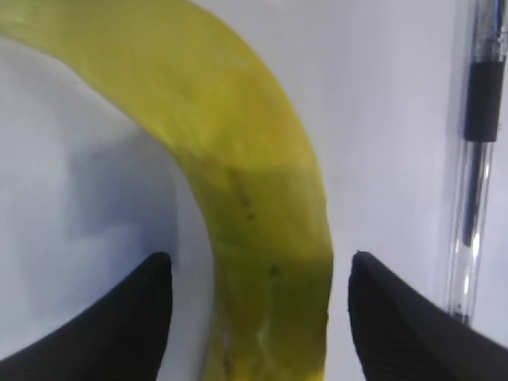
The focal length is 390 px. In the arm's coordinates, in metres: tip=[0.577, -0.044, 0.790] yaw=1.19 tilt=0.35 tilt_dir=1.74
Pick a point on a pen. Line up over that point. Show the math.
Pen: at (489, 39)
Going straight down, the gripper lands at: (261, 280)
Gap right in the image: about 0.095 m
Gap up in the image: about 0.078 m
Image right, in the arm's axes = (cos(yaw), sin(yaw)) = (cos(1.19), sin(1.19)) = (0.372, 0.928)
Image up, in the arm's axes = (-sin(yaw), cos(yaw)) = (-0.928, 0.372)
Move = gap right * image right + gap up * image up = 0.095 * (0.372, 0.928) + 0.078 * (-0.928, 0.372) = (-0.037, 0.117) m
New position = tip + move = (0.577, -0.044) + (-0.037, 0.117) = (0.540, 0.073) m
Distance to move = sqrt((-0.037)^2 + 0.117^2) = 0.123 m
Lined up before moving (within 0.02 m)? 0.123 >= 0.02, so no
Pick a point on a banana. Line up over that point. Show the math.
Banana: at (258, 233)
Going straight down, the gripper lands at: (261, 280)
Gap right in the image: about -0.006 m
Gap up in the image: about 0.021 m
Image right, in the arm's axes = (cos(yaw), sin(yaw)) = (cos(1.19), sin(1.19)) = (0.372, 0.928)
Image up, in the arm's axes = (-sin(yaw), cos(yaw)) = (-0.928, 0.372)
Move = gap right * image right + gap up * image up = -0.006 * (0.372, 0.928) + 0.021 * (-0.928, 0.372) = (-0.022, 0.002) m
New position = tip + move = (0.577, -0.044) + (-0.022, 0.002) = (0.555, -0.042) m
Distance to move = sqrt((-0.022)^2 + 0.002^2) = 0.022 m
Lined up before moving (within 0.02 m)? 0.022 >= 0.02, so no
